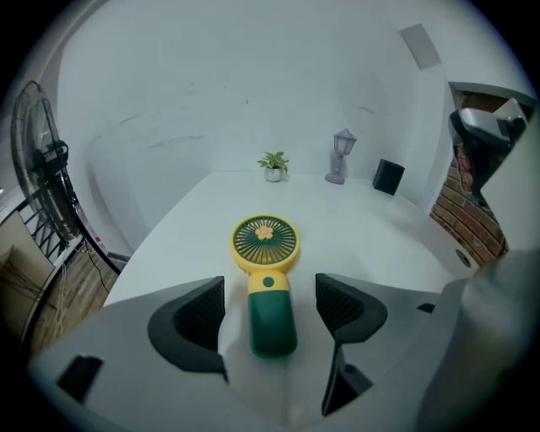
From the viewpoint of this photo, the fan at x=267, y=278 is 102 millimetres away.
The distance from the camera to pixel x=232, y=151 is 422 millimetres.
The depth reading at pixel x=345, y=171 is 483 millimetres.
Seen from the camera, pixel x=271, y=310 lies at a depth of 82 millimetres.
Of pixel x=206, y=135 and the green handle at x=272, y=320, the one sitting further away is pixel x=206, y=135.
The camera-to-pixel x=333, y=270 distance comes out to 143 millimetres.
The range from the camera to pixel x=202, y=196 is 297 millimetres.
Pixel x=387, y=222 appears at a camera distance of 233 millimetres.
